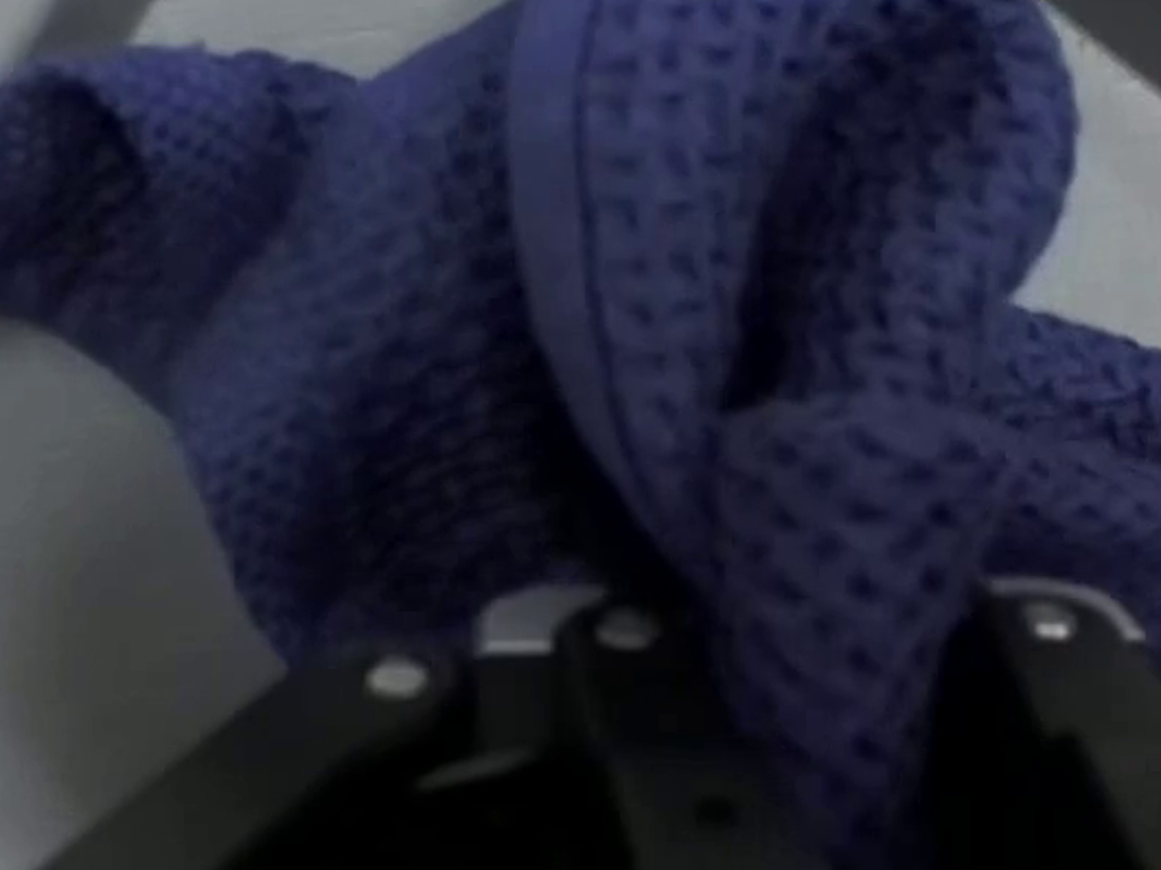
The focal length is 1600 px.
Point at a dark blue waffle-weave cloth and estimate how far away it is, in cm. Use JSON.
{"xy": [546, 299], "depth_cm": 13.6}
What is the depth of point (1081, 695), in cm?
11.2
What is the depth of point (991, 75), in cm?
13.6
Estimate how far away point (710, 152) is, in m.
0.133
